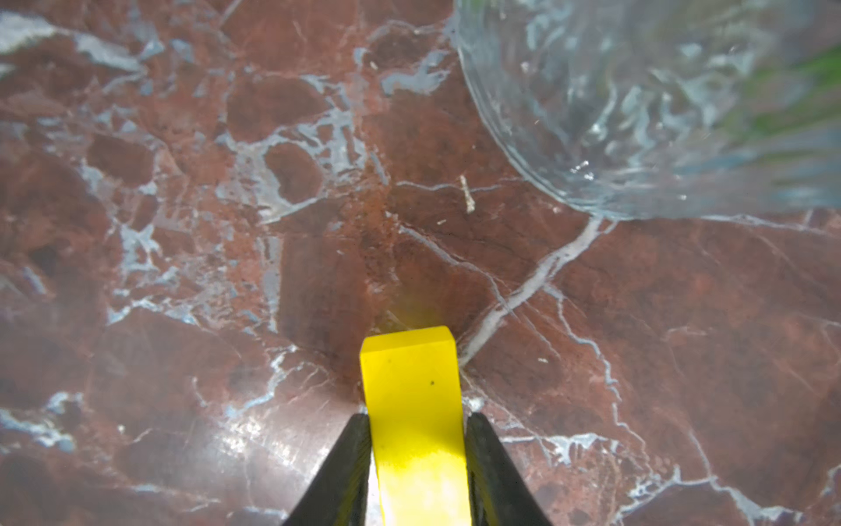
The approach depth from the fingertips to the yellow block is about 0.5 centimeters.
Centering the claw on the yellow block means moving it 0.3 centimeters to the left and 2.1 centimeters up.
